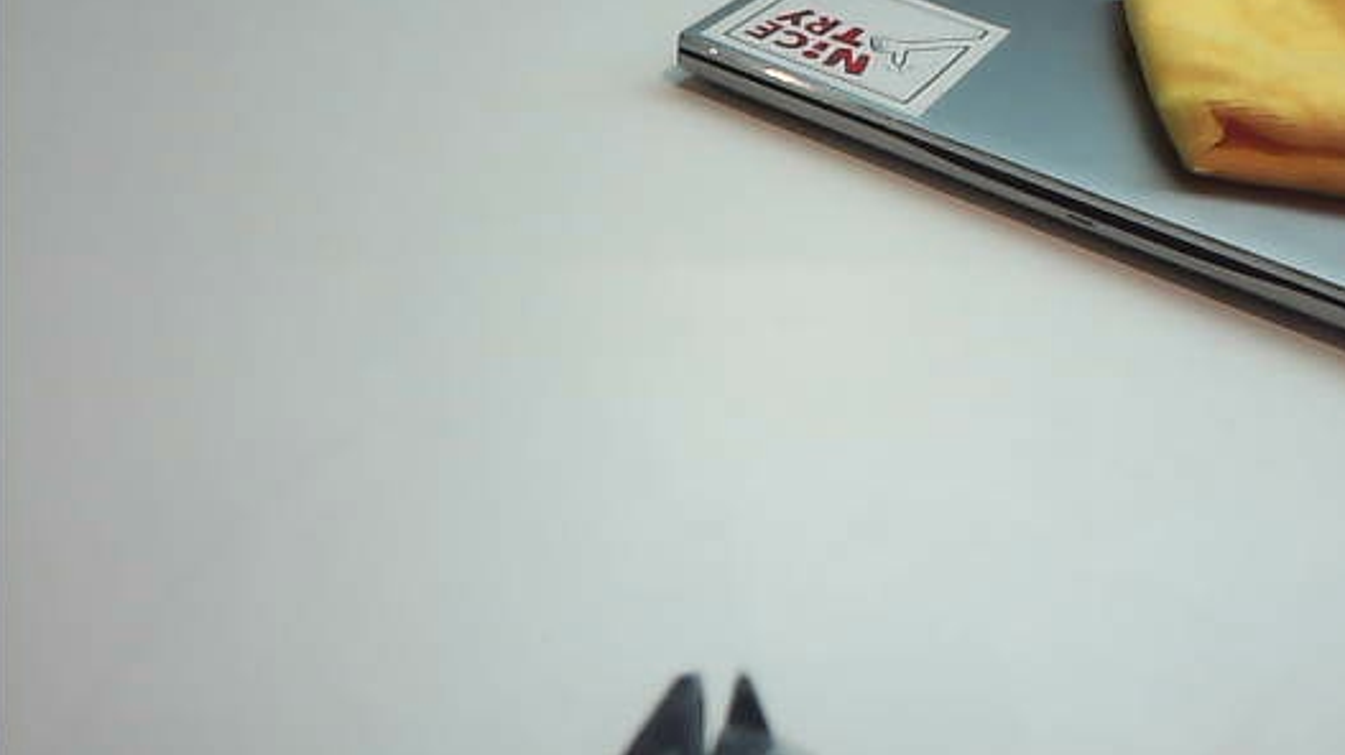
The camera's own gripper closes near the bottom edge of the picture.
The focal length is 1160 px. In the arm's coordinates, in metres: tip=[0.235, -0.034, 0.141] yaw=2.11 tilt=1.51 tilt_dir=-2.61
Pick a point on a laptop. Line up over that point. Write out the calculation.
Laptop: at (950, 36)
Spot straight below the gripper: below the image
Error right in the image ≈ 0.066 m
Error up in the image ≈ 0.371 m
Image right, in the arm's axes = (cos(yaw), sin(yaw)) = (cos(2.11), sin(2.11)) = (-0.513, 0.858)
Image up, in the arm's axes = (-sin(yaw), cos(yaw)) = (-0.858, -0.513)
Move = error right · image right + error up · image up = 0.066 · (-0.513, 0.858) + 0.371 · (-0.858, -0.513) = (-0.352, -0.134) m
New position = tip + move = (0.235, -0.034) + (-0.352, -0.134) = (-0.117, -0.168) m
Distance to move = √((-0.352)² + (-0.134)²) = 0.377 m
Lined up before moving (within 0.02 m)? 0.377 ≥ 0.02, so no
